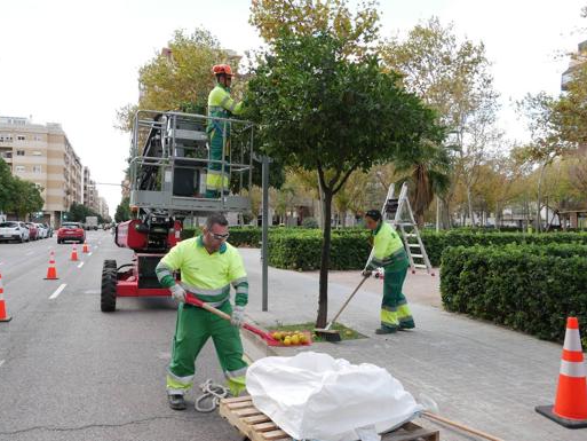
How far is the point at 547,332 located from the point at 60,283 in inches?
457

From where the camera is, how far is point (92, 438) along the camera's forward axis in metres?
4.06

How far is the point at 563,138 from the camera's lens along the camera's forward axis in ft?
46.2

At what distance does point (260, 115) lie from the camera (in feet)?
25.1

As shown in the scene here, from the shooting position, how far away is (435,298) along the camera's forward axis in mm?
11366

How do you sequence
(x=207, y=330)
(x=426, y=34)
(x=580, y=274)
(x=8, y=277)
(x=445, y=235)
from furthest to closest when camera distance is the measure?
(x=426, y=34)
(x=445, y=235)
(x=8, y=277)
(x=580, y=274)
(x=207, y=330)

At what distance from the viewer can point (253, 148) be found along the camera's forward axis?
8.72 m

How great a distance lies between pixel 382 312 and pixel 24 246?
107 ft

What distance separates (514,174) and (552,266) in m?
41.9

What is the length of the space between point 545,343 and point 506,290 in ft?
3.38

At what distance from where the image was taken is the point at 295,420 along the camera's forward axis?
334cm

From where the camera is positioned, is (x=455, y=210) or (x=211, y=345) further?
(x=455, y=210)

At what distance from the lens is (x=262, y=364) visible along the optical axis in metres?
3.85

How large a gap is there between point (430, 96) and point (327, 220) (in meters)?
19.2

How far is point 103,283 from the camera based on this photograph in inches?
381

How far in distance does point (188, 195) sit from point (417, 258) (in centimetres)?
1278

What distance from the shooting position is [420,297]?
37.9ft

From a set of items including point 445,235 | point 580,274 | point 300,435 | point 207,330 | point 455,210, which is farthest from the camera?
point 455,210

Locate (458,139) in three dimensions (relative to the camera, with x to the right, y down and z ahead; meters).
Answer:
(8.19, -4.05, 28.04)

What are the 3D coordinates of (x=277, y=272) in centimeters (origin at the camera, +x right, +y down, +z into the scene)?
(-49, 156, 1687)

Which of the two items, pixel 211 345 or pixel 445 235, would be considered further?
pixel 445 235

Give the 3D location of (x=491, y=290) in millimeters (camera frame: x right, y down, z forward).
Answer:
(2889, 1020, 8247)

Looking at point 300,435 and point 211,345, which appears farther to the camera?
point 211,345
